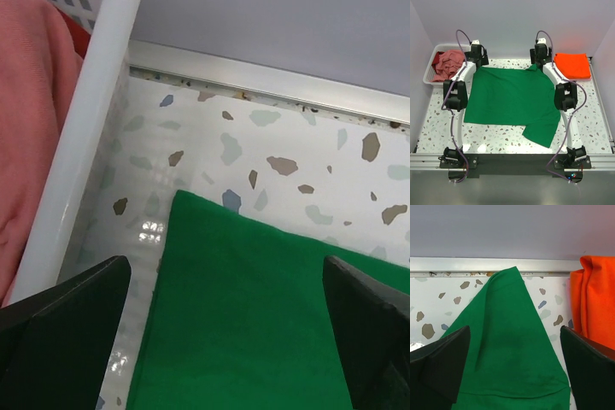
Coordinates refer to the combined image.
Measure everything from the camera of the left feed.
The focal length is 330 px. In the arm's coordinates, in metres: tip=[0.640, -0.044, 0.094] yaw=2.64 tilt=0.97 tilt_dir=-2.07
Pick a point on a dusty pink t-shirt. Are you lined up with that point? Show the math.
Dusty pink t-shirt: at (7, 145)
Where the gripper would land, going straight down: (229, 258)
Error right in the image ≈ -0.099 m
Error up in the image ≈ 0.052 m
Image right, in the arm's axes = (cos(yaw), sin(yaw)) = (cos(2.64), sin(2.64)) = (-0.877, 0.481)
Image up, in the arm's axes = (-sin(yaw), cos(yaw)) = (-0.481, -0.877)
Move = error right × image right + error up × image up = -0.099 × (-0.877, 0.481) + 0.052 × (-0.481, -0.877) = (0.062, -0.093) m
New position = tip + move = (0.640, -0.044) + (0.062, -0.093) = (0.702, -0.137) m
Length of the move = √(0.062² + (-0.093)²) = 0.112 m
Lined up (within 0.02 m)? 0.112 ≥ 0.02, so no
